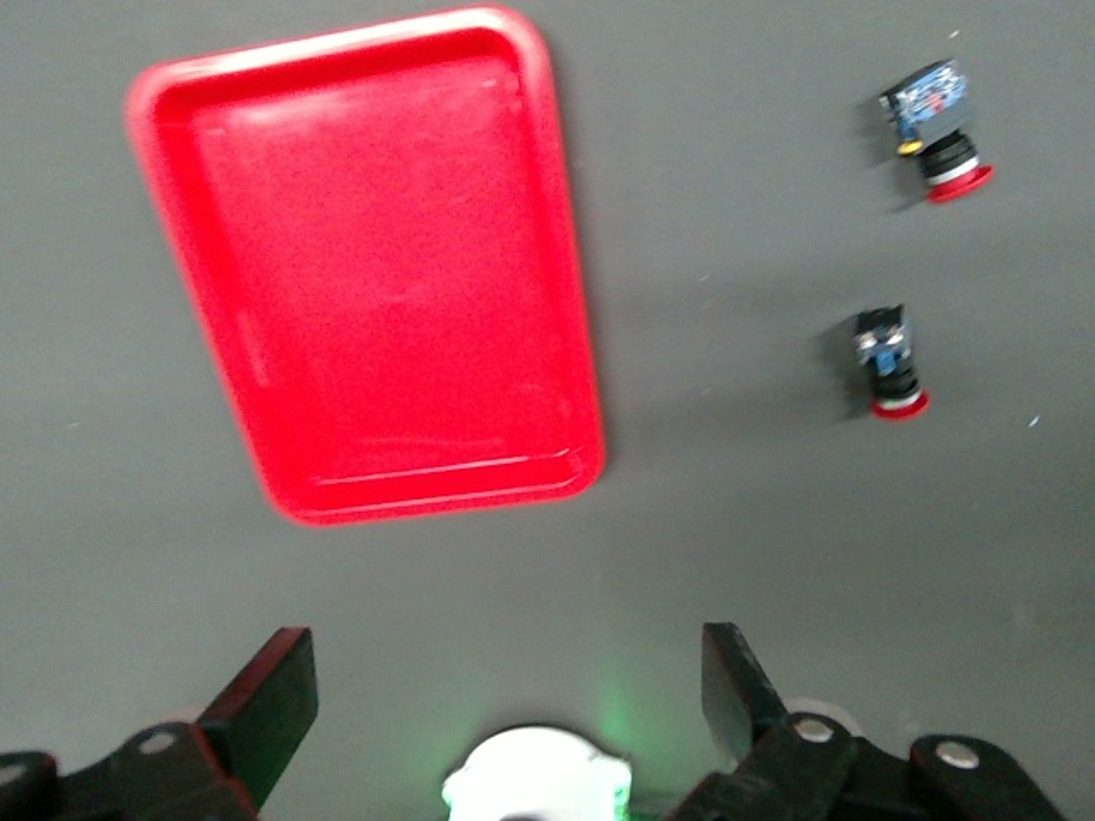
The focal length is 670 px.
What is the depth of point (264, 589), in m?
0.589
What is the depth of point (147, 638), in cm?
61.7
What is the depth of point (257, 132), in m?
0.437
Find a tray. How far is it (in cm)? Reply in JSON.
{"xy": [377, 255], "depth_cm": 46.8}
